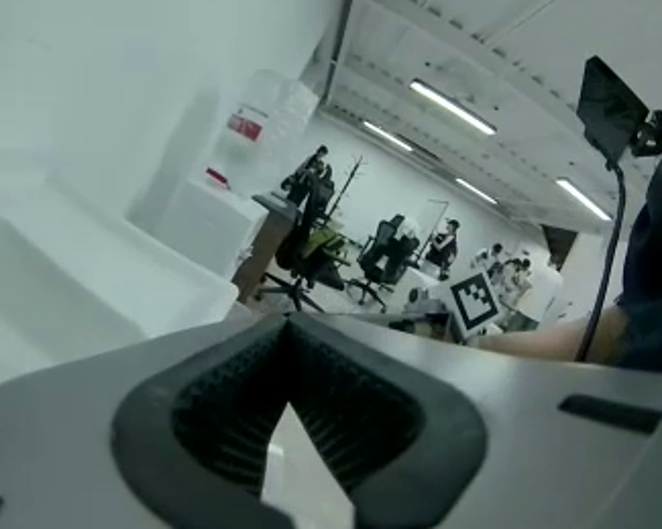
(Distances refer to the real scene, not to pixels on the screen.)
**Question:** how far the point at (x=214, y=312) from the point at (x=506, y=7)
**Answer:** 2825mm

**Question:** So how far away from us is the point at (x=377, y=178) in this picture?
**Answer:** 5075mm

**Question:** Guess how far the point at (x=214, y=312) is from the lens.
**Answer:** 522mm

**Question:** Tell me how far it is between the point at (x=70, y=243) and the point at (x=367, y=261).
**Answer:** 3704mm

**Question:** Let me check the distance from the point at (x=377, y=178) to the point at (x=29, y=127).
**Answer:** 5035mm

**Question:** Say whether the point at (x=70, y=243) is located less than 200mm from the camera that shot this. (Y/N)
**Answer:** N

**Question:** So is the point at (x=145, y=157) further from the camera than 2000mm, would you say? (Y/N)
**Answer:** N

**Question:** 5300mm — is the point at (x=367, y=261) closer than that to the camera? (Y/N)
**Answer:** Y

